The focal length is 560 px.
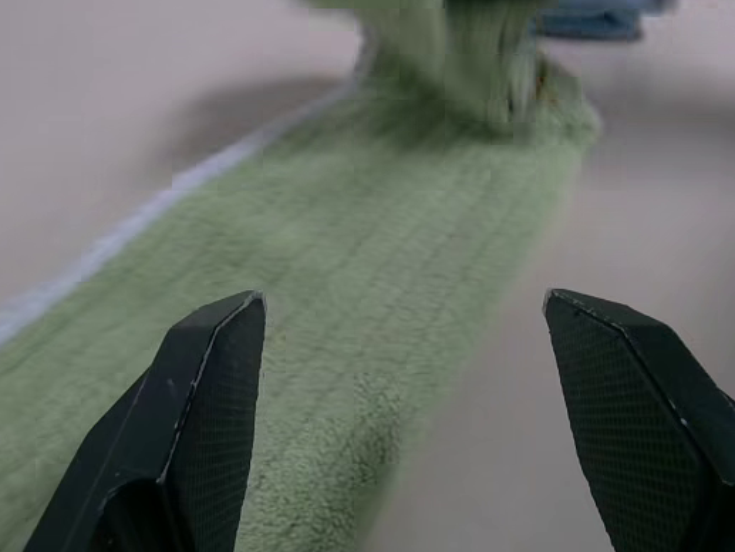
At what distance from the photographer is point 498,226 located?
0.203 metres

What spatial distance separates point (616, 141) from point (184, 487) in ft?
0.798

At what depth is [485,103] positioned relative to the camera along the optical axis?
23.4cm

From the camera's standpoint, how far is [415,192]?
213mm

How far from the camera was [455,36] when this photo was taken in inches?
7.93

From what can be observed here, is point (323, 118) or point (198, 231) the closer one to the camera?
point (198, 231)

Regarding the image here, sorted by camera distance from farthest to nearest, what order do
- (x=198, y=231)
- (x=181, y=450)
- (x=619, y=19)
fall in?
(x=619, y=19), (x=198, y=231), (x=181, y=450)

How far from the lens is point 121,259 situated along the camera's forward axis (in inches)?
6.61

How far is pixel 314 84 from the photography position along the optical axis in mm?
271

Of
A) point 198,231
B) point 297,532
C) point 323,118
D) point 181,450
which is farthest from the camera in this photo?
point 323,118

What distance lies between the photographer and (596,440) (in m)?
0.085

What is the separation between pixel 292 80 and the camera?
27.4 cm

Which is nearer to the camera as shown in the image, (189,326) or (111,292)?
(189,326)

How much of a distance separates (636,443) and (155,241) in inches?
5.81

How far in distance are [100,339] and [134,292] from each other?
0.71 inches

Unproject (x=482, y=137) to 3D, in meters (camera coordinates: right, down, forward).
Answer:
(0.050, -0.060, 0.243)

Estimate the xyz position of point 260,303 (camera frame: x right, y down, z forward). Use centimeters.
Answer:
(-2.0, 0.5, 10.4)

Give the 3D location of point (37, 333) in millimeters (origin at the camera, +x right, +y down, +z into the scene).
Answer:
(-87, 15, 146)

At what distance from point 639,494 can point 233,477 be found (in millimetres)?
54

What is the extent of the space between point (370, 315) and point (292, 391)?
0.035 metres

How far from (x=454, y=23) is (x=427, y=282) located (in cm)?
9.3

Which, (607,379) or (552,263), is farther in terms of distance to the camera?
(552,263)

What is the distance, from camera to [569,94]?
263mm
